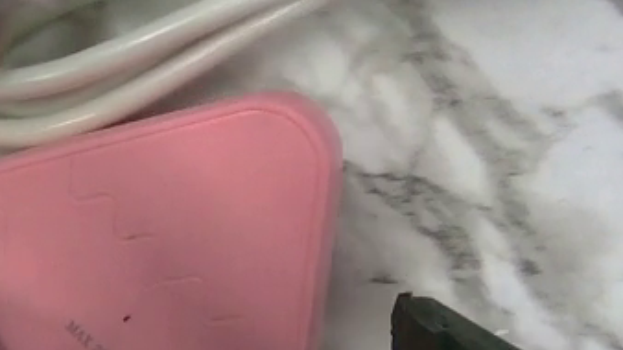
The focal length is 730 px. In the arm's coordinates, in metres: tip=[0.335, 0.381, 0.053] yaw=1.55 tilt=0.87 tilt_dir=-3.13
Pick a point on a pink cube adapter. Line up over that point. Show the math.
Pink cube adapter: at (137, 264)
Spot straight below the gripper: (191, 317)
Gap right in the image ≈ -0.009 m
Gap up in the image ≈ 0.012 m
Image right, in the arm's axes = (cos(yaw), sin(yaw)) = (cos(1.55), sin(1.55)) = (0.021, 1.000)
Image up, in the arm's axes = (-sin(yaw), cos(yaw)) = (-1.000, 0.021)
Move = gap right × image right + gap up × image up = -0.009 × (0.021, 1.000) + 0.012 × (-1.000, 0.021) = (-0.012, -0.009) m
Goal = tip + move = (0.335, 0.381) + (-0.012, -0.009) = (0.323, 0.372) m
Length of the move = √((-0.012)² + (-0.009)²) = 0.015 m
Lined up before moving (within 0.02 m)? 0.015 < 0.02, so yes
